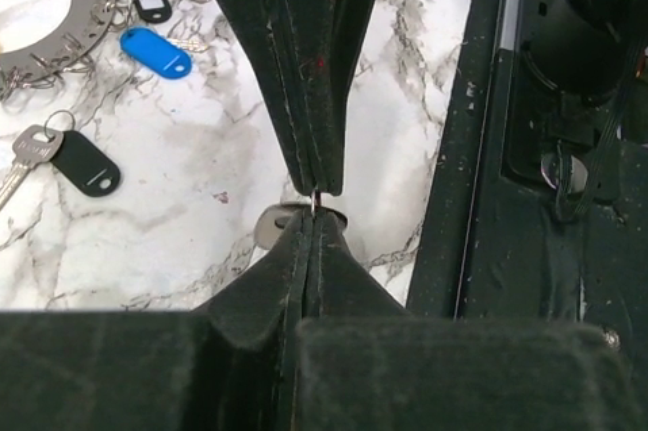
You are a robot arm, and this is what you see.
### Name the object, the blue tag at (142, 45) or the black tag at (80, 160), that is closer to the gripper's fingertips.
The black tag

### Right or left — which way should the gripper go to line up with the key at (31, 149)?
Left

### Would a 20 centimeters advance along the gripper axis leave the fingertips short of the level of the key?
No

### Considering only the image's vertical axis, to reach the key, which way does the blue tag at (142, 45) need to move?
Down

